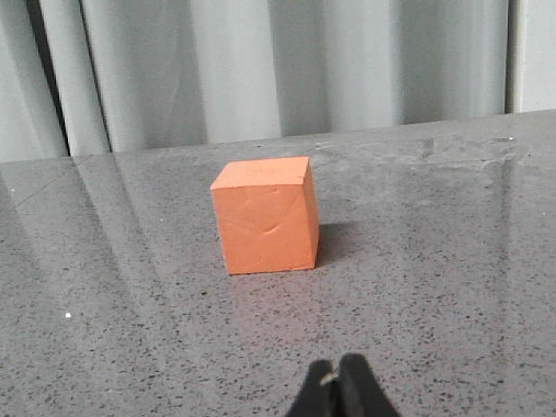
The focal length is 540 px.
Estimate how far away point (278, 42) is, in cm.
66.9
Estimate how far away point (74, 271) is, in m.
0.39
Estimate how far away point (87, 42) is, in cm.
66.7
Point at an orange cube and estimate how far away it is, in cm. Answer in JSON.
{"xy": [264, 202], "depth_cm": 34.2}
